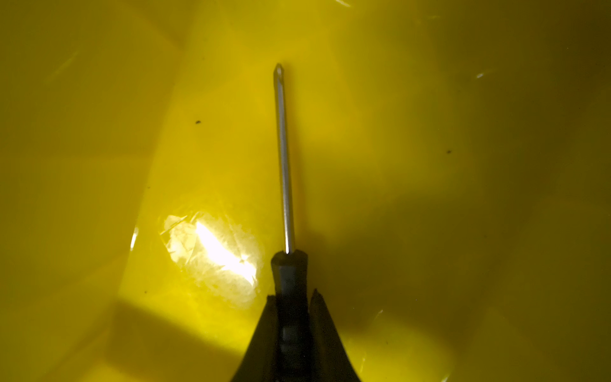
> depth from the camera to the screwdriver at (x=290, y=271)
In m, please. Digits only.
0.083
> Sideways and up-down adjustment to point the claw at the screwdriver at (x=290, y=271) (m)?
left by 0.004 and up by 0.024
